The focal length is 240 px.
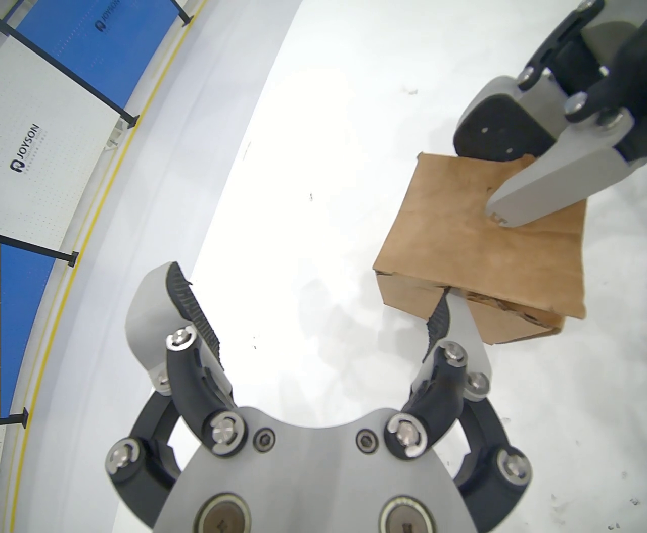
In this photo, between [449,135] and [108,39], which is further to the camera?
[108,39]

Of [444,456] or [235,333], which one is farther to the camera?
[235,333]

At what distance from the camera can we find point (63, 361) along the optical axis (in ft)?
5.548

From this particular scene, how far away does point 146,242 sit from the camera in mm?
1593

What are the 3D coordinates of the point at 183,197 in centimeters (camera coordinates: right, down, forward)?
(-85.2, -49.0, 154.4)

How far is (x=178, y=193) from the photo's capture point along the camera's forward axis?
157.8cm

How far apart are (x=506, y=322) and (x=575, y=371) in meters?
0.097

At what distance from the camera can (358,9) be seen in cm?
33.1

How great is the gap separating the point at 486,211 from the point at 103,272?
2321 mm

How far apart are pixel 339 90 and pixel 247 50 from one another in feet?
6.803

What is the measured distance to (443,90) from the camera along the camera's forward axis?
0.243 m

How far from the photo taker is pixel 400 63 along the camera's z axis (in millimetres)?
275

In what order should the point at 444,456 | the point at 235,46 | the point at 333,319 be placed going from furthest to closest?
the point at 235,46 > the point at 333,319 > the point at 444,456

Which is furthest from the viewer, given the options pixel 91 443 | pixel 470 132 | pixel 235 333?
pixel 91 443

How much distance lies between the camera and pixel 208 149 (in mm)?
1570

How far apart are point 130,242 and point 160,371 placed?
2043mm

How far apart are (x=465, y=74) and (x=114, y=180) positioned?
2.737 meters

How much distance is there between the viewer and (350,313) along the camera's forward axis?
0.223 meters

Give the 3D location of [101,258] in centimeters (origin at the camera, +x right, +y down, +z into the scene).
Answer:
(-164.7, -11.2, 179.9)

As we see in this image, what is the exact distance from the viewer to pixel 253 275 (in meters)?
0.281

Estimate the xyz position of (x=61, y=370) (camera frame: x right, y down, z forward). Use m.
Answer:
(-1.899, 0.733, 1.674)

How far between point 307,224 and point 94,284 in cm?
222.8
